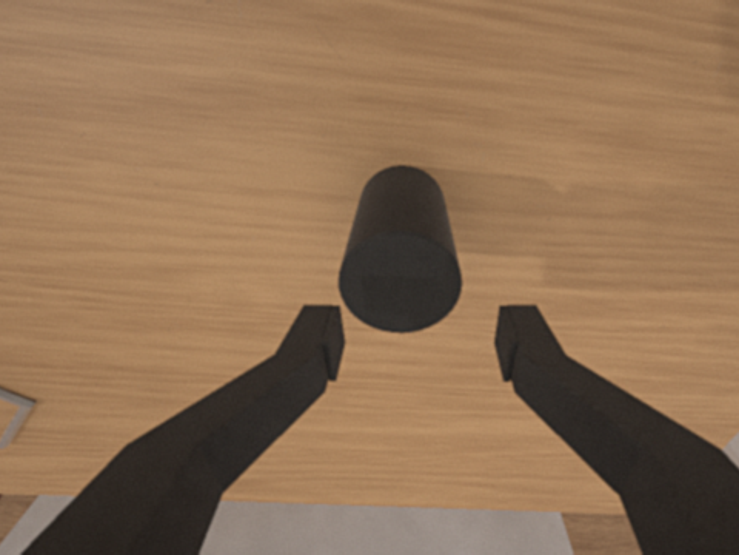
Identify whichever of the cylinder at (x=401, y=253) and the hex key at (x=17, y=417) lies farther from the camera.
the hex key

Give me the range from the camera to the point at (x=220, y=247). A rough figure will do.
20 cm

Need depth of the point at (x=125, y=273) from the camera. A rough figure will do.
21 cm

